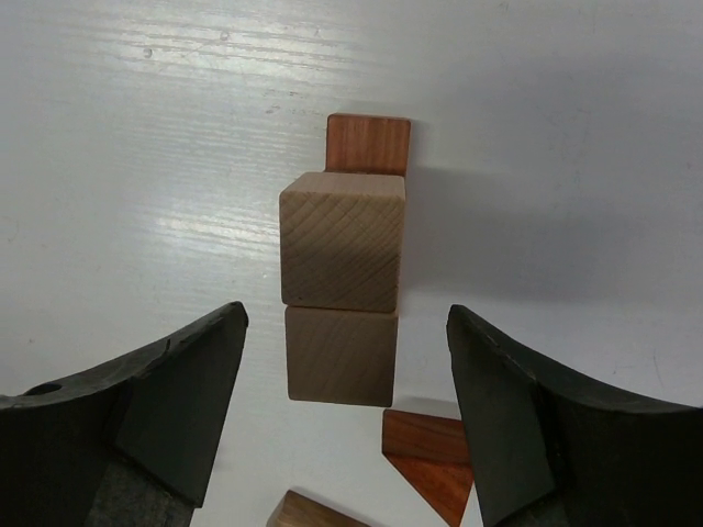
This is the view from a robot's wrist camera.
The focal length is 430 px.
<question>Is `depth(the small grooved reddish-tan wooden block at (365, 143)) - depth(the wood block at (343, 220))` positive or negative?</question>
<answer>positive</answer>
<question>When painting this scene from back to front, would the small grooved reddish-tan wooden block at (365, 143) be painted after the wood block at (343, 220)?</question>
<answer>no</answer>
